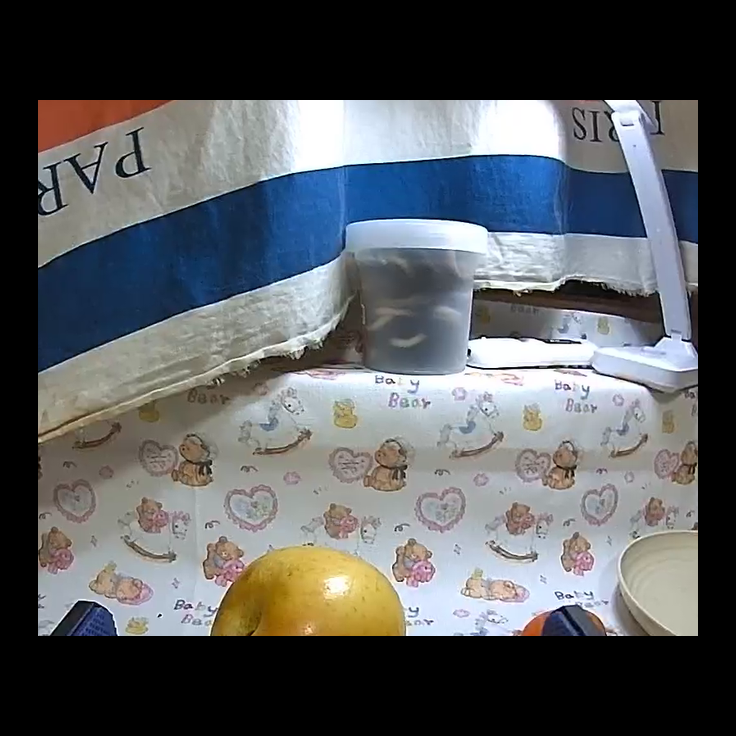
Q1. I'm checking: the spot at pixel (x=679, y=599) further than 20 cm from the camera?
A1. Yes.

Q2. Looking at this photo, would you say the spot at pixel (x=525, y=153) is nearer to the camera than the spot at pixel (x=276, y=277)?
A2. No.

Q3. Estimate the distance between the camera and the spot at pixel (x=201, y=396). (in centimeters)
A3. 32 cm.

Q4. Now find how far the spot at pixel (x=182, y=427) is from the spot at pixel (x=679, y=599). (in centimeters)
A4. 37 cm.

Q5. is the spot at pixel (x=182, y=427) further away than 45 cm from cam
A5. No.

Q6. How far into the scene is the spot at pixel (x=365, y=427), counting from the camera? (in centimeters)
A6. 33 cm.

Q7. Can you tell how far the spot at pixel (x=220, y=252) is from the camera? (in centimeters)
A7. 29 cm.

